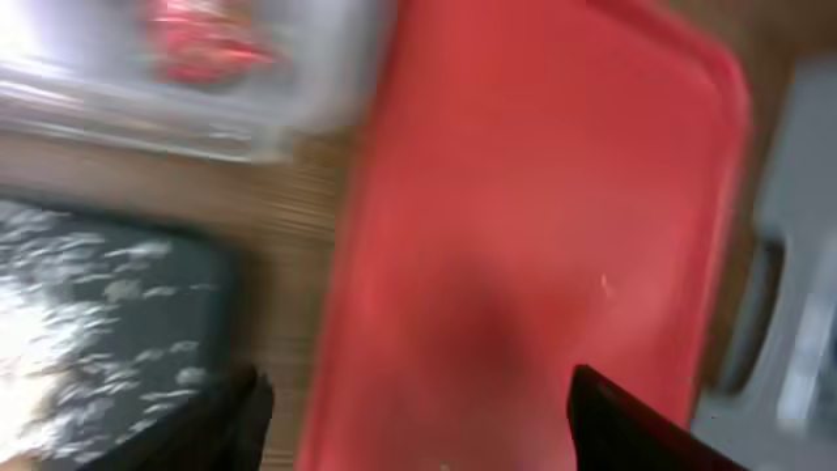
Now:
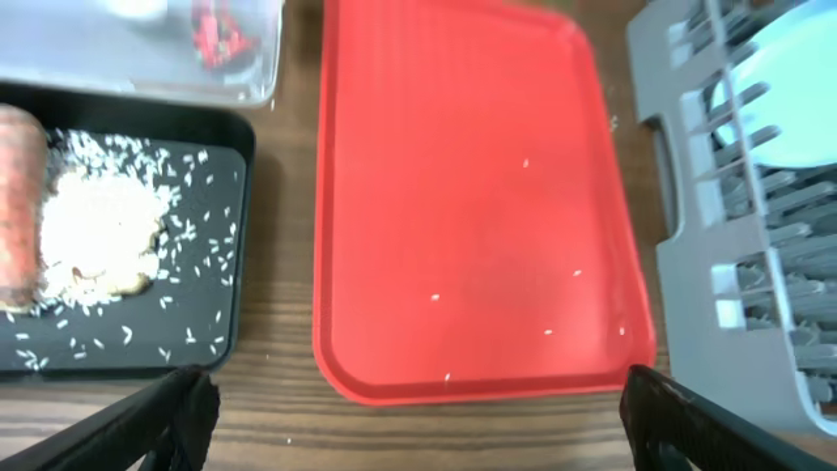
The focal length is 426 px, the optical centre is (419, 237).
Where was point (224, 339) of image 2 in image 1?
out of view
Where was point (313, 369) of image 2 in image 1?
out of view
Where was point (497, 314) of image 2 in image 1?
out of view
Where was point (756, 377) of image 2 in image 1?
out of view
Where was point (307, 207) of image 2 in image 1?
[303, 339]
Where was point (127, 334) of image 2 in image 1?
out of view
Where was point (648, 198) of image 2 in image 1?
[719, 331]
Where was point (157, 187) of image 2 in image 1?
[59, 307]
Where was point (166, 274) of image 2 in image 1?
[70, 450]
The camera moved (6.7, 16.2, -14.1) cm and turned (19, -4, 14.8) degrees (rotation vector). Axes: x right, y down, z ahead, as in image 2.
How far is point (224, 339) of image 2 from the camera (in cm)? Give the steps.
In image 1: out of view, so can't triangulate
Depth ≈ 29.0 cm
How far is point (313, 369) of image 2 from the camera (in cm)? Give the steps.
In image 1: out of view, so can't triangulate
Depth ≈ 30.2 cm
